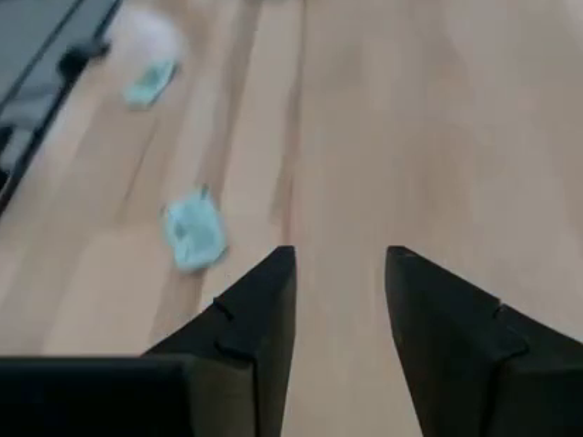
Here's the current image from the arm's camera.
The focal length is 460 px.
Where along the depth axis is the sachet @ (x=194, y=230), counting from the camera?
27.7 cm

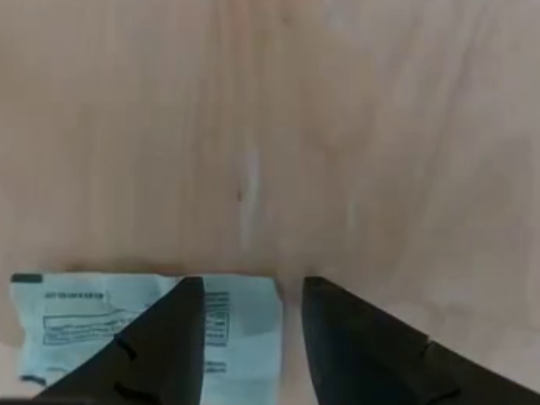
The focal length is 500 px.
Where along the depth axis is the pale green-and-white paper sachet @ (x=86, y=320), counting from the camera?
12.2 cm

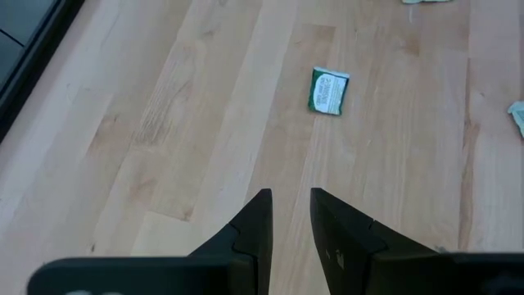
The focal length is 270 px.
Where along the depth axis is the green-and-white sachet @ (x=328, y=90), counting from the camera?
27.7 cm

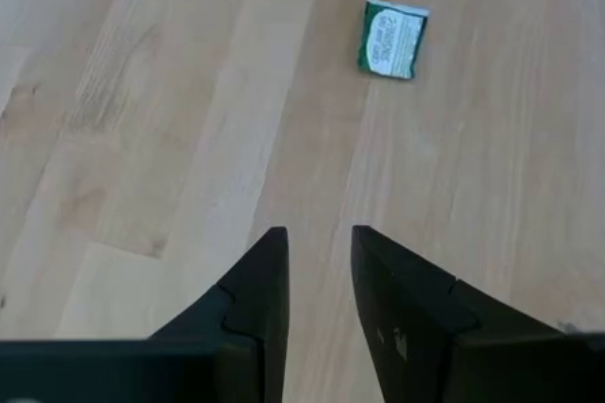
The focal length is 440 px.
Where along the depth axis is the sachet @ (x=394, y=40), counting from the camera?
27.0 cm

